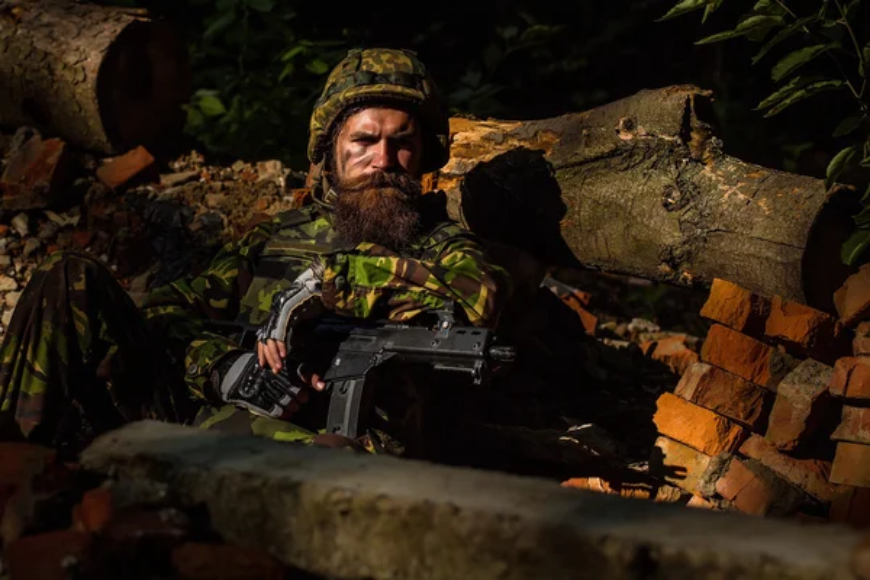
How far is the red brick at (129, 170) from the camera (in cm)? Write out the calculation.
Edge pixels: (97, 179), (154, 157)
Physical size ≈ 33.1 cm
Size in pixels = sqrt((154 - 97)^2 + (179 - 157)^2) = 61 px
Focal length ≈ 1060 px
Distance = focal length * physical size / size in pixels = 1060 * 33.1 / 61 = 575.2 cm
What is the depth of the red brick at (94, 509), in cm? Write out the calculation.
Edge pixels: (97, 487), (97, 533)
Physical size ≈ 10.1 cm
Size in pixels = 533 - 487 = 46 px
Distance = focal length * physical size / size in pixels = 1060 * 10.1 / 46 = 232.7 cm
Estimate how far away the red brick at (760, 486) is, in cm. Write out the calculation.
Edge pixels: (724, 469), (801, 511)
Physical size ≈ 31.5 cm
Size in pixels = sqrt((801 - 724)^2 + (511 - 469)^2) = 88 px
Distance = focal length * physical size / size in pixels = 1060 * 31.5 / 88 = 379.4 cm
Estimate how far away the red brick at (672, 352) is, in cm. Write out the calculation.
Edge pixels: (644, 354), (698, 354)
Physical size ≈ 28.7 cm
Size in pixels = 698 - 644 = 54 px
Distance = focal length * physical size / size in pixels = 1060 * 28.7 / 54 = 563.4 cm
